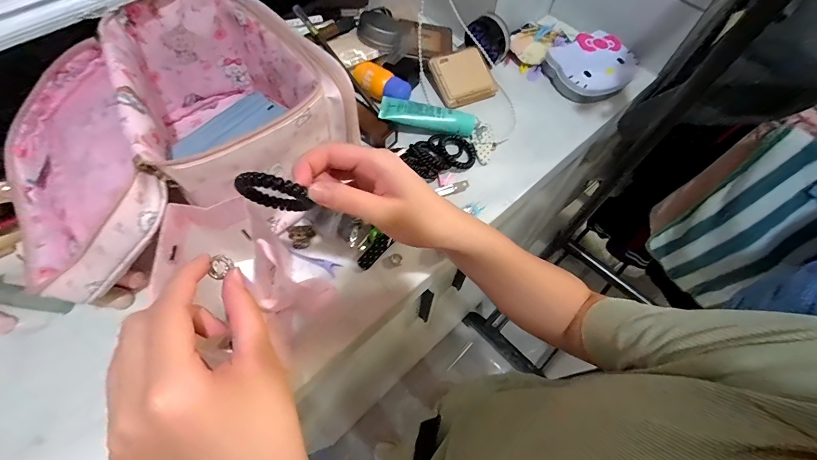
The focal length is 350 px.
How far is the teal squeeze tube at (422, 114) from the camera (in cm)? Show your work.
Opposite edges: (379, 108), (476, 128)
Actual size ≈ 12.5 cm
Size in pixels = √((476 - 379)² + (128 - 108)²) = 99 px
Distance = focal length · actual size / size in pixels = 350 · 12.5 / 99 = 44.2 cm
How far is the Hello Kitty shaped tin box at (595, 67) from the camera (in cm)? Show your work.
Opposite edges: (541, 66), (637, 66)
Actual size ≈ 13.7 cm
Size in pixels = 637 - 541 = 96 px
Distance = focal length · actual size / size in pixels = 350 · 13.7 / 96 = 49.9 cm
